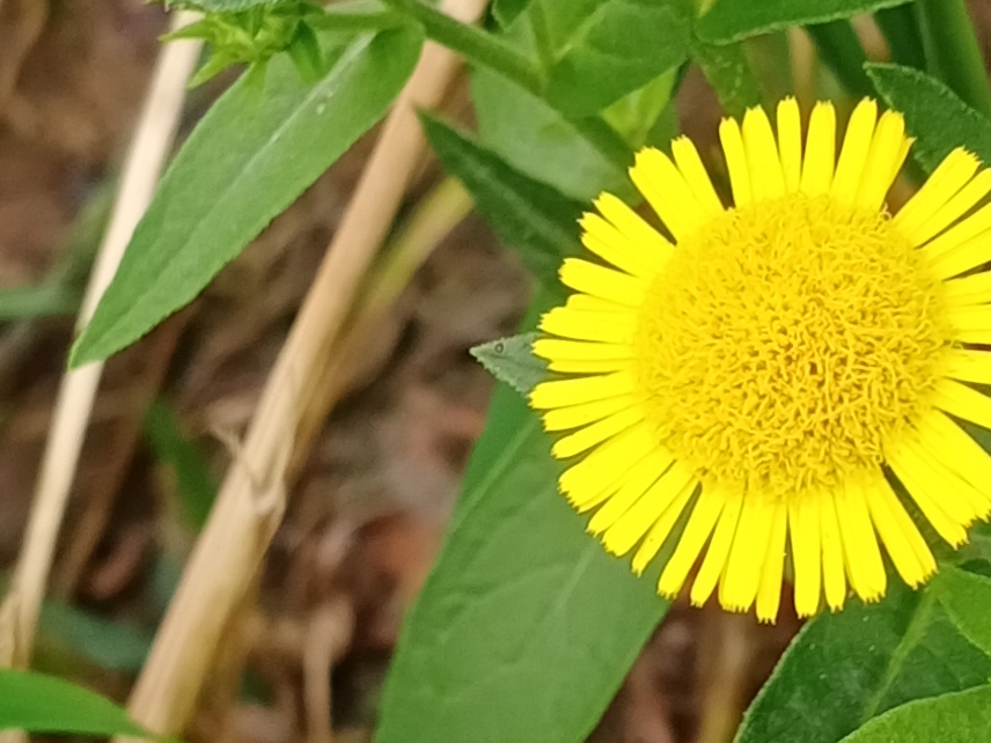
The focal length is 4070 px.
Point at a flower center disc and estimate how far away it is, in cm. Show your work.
Position in the image: (791, 345)
Edges: (640, 402), (941, 287)
Size in pixels = sqrt((941 - 640)**2 + (402 - 287)**2) = 322 px
True size ~ 2.0 cm
Distance = focal length * true size / size in pixels = 4070 * 2.0 / 322 = 25.3 cm
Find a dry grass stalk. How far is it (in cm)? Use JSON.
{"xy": [213, 583], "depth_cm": 37.2}
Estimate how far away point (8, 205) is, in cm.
46.8
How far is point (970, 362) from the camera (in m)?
0.249
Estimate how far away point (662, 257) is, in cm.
25.3
